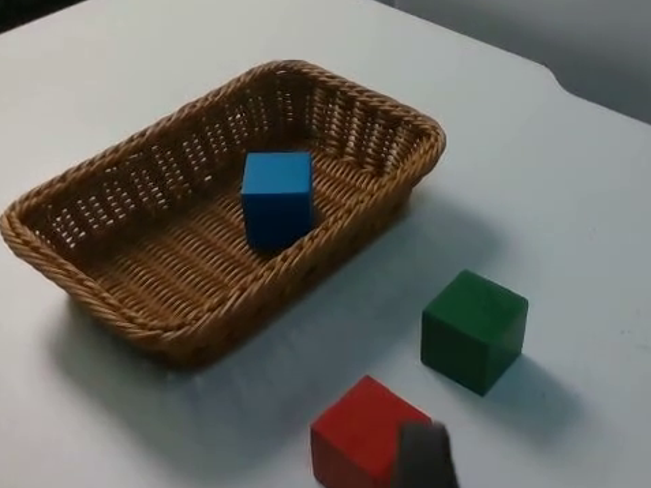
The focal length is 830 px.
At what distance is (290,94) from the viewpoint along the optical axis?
725mm

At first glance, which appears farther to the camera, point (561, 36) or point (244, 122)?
point (561, 36)

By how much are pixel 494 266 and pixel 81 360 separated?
0.991 ft

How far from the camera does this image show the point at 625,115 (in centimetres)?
85.8

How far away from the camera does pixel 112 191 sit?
2.068 feet

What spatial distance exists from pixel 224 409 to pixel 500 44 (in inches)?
22.92

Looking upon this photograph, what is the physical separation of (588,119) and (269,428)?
0.442 m

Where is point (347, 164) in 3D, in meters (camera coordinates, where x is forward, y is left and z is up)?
(0.709, -0.019, 0.068)

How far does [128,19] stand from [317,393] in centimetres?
57.8

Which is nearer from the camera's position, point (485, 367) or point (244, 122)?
point (485, 367)

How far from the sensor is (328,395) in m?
0.532

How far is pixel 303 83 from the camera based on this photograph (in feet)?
2.347

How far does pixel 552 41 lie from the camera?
2.897 feet

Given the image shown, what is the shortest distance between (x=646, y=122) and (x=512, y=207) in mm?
262

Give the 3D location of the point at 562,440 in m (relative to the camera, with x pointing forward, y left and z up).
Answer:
(0.501, -0.144, -0.120)

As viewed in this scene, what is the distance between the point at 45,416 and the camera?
52.8 centimetres

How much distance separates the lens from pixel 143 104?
807 mm

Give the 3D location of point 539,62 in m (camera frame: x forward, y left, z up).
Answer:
(0.905, -0.233, 0.198)

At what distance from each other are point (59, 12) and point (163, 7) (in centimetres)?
11.6

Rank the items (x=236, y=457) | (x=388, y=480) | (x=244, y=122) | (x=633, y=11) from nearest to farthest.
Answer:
1. (x=388, y=480)
2. (x=236, y=457)
3. (x=244, y=122)
4. (x=633, y=11)

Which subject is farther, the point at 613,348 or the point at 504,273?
the point at 504,273

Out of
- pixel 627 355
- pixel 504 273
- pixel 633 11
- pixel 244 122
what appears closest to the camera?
pixel 627 355

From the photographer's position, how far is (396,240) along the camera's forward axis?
646mm
